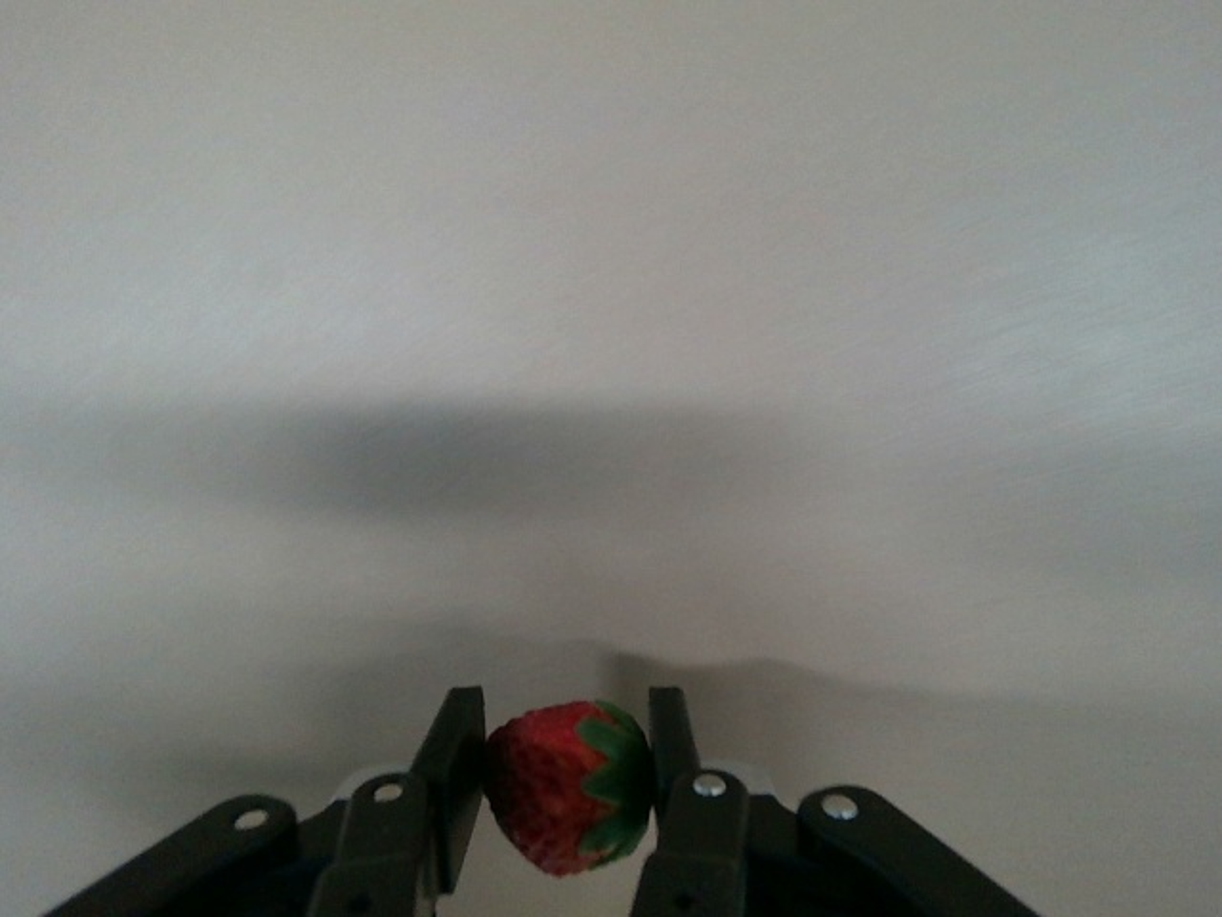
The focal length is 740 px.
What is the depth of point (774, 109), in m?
0.174
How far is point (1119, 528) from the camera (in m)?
0.165
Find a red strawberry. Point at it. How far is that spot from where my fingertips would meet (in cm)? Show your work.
Where the fingertips would meet: pixel (567, 730), depth: about 16.4 cm
Red strawberry: pixel (569, 765), depth: about 13.8 cm
Ahead = object depth - fingertip depth = 13.8 - 16.4 = -2.6 cm
Right of the fingertips: about 0.2 cm
Down from the fingertips: about -0.3 cm
Total distance = sqrt(ahead^2 + right^2 + down^2) = sqrt((-2.6)^2 + 0.2^2 + (-0.3)^2) = 2.6 cm
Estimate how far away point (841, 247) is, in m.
0.174
